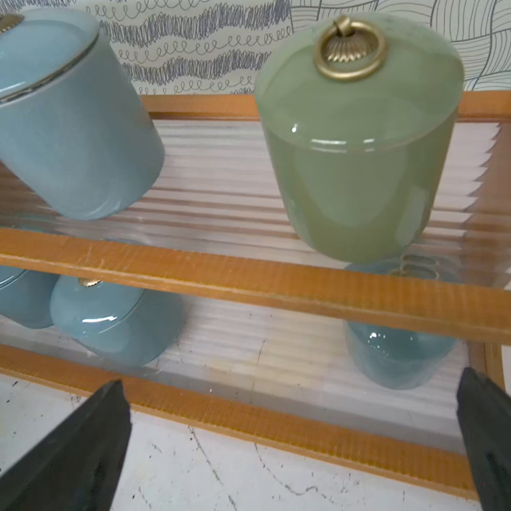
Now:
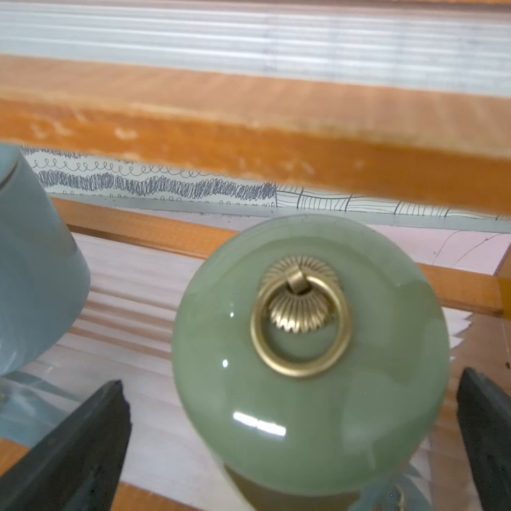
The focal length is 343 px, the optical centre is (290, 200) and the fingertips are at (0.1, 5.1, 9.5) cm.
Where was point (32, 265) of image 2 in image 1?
[121, 122]
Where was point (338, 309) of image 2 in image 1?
[376, 38]
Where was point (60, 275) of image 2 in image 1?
[141, 136]
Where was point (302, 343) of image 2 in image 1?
[350, 64]
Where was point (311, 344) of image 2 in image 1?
[357, 64]
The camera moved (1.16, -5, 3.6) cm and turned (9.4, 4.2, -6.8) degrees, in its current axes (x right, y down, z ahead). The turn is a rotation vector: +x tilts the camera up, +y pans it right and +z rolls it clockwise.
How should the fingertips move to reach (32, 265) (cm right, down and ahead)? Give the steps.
Match in image 1: (121, 122)
Lens distortion: small, but non-square pixels can throw off triangulation
Depth by eye ≈ 15.1 cm
Right of the camera ≈ -11.4 cm
Down from the camera ≈ 2.7 cm
From the fingertips = (right, down, depth) - fingertips = (-11.4, 2.7, 15.1) - (0.1, 5.1, 9.5) = (-11.5, -2.4, 5.6) cm
Is that point where the fingertips would close? no
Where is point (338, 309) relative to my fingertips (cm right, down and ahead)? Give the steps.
Match in image 1: (376, 38)
Lens distortion: small, but non-square pixels can throw off triangulation
Depth by eye ≈ 8.0 cm
Right of the camera = (x - centre x) × depth / focal length = (338 - 290) × 8.0 / 343 = 1.1 cm
Down from the camera = (y - centre y) × depth / focal length = (309 - 200) × 8.0 / 343 = 2.5 cm
From the fingertips = (right, down, depth) - fingertips = (1.1, 2.5, 8.0) - (0.1, 5.1, 9.5) = (1.0, -2.6, -1.5) cm
Is that point where the fingertips would close? no
